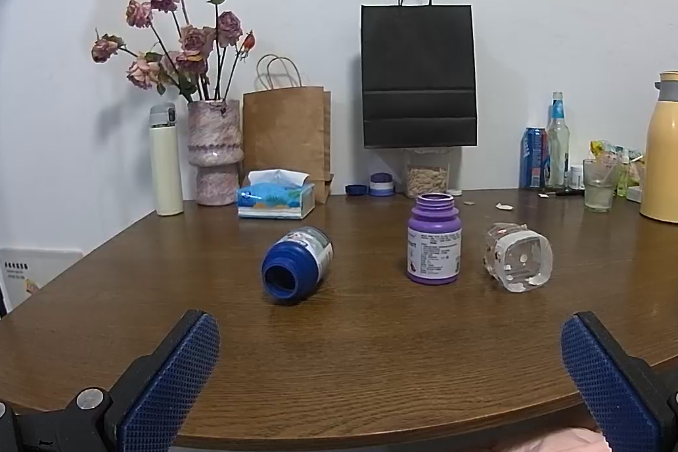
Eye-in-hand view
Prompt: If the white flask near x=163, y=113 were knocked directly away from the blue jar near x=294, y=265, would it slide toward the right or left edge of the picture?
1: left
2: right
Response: 1

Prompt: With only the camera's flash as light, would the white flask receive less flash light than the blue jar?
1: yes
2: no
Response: 1

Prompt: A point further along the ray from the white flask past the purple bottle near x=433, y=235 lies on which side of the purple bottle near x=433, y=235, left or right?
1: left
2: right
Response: 2

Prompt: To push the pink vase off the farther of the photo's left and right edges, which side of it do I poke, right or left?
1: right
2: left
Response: 2

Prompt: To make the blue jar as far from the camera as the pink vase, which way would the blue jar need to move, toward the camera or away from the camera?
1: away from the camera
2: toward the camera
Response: 1

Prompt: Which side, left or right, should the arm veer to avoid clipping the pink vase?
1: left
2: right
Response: 2

